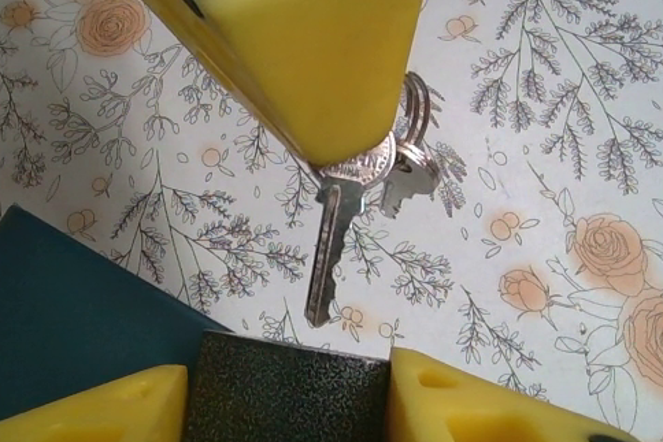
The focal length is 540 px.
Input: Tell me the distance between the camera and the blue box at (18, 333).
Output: 104 millimeters
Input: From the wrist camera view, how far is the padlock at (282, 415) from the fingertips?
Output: 10 millimeters
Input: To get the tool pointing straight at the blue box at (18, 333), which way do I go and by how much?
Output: 51 millimeters to the left and 1 millimeter up
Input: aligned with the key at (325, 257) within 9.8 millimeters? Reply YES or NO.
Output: NO
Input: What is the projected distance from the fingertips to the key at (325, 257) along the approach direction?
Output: 11 millimeters
